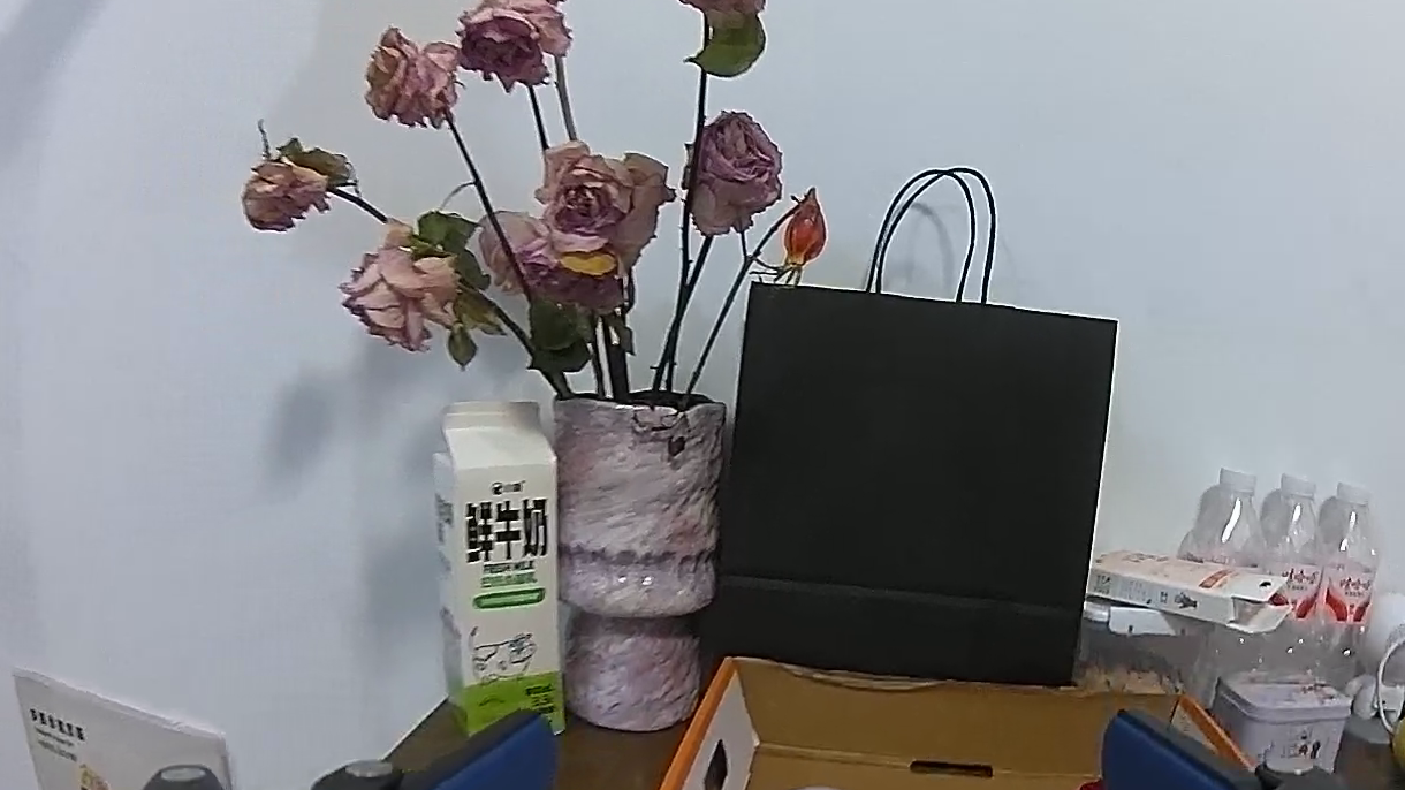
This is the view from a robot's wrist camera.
The black paper bag less wide than 62 cm?
Answer: Yes
Kindly provide the distance between the black paper bag at column 906, row 502 and the cardboard box at column 978, row 768. I need it in centimeters.
Answer: 20.1 cm
